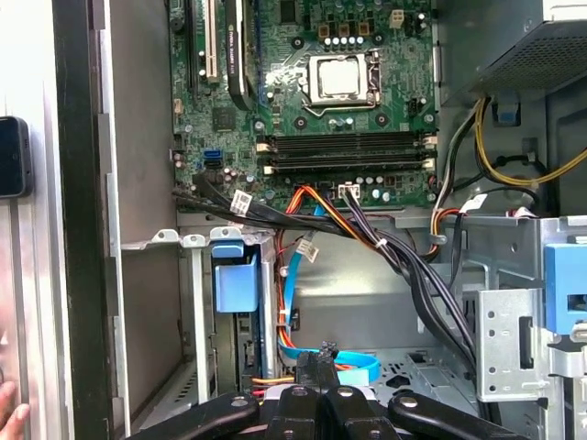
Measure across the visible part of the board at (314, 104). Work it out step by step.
Actual size ≈ 24.2 cm
Opposite edges: (173, 104), (434, 104)
Apparent size = 434 − 173 = 261 px
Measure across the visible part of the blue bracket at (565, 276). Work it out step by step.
Actual size ≈ 4.6 cm
Opposite edges: (565, 244), (565, 335)
Apparent size = 335 − 244 = 91 px
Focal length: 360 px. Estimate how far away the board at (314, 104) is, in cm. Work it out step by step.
Depth = focal length × actual size ÷ apparent size = 360 × 24.2 ÷ 261 = 33.4 cm
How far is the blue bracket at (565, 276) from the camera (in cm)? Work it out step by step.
Depth = focal length × actual size ÷ apparent size = 360 × 4.6 ÷ 91 = 18.2 cm
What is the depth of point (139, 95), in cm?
27.6
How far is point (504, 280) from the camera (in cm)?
22.7
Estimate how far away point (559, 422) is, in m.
0.20
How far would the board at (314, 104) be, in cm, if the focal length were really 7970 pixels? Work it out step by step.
Depth = focal length × actual size ÷ apparent size = 7970 × 24.2 ÷ 261 = 739.0 cm
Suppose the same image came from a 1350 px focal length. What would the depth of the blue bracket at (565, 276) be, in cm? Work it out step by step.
Depth = focal length × actual size ÷ apparent size = 1350 × 4.6 ÷ 91 = 68.2 cm
